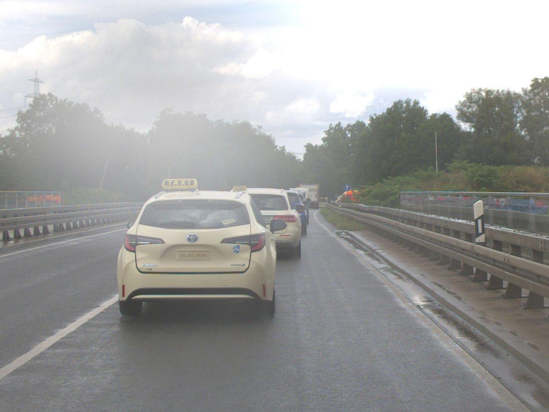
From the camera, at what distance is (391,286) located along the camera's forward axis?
1869 centimetres

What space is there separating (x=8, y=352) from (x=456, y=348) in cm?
412

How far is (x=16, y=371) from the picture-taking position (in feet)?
33.6

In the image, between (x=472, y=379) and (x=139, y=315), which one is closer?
(x=472, y=379)

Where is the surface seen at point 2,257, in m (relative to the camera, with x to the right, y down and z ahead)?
(-5.61, 1.05, 25.76)

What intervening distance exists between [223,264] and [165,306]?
762mm

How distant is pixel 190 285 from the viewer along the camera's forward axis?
1303cm

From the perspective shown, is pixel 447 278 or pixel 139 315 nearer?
pixel 139 315

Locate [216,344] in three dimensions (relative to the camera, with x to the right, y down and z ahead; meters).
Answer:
(-0.56, 1.33, 12.09)

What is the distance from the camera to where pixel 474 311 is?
14.3 metres

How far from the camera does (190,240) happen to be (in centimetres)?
1308

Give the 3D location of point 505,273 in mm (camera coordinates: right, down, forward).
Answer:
(2766, 799, 14870)

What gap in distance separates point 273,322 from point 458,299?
3.41 m

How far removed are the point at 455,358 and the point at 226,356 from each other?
2020 millimetres

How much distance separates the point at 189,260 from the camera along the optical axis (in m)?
13.0

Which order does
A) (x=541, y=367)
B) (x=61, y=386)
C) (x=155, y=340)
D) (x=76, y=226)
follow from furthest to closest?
(x=76, y=226) > (x=155, y=340) > (x=541, y=367) > (x=61, y=386)

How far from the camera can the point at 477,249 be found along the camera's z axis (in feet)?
56.3

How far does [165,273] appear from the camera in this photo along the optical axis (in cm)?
1307

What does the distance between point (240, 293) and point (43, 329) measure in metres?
2.11

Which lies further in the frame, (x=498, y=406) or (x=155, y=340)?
(x=155, y=340)

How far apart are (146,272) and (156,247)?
273 millimetres

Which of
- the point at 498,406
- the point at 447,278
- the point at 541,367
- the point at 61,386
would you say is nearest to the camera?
the point at 498,406

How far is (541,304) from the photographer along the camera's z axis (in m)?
13.9
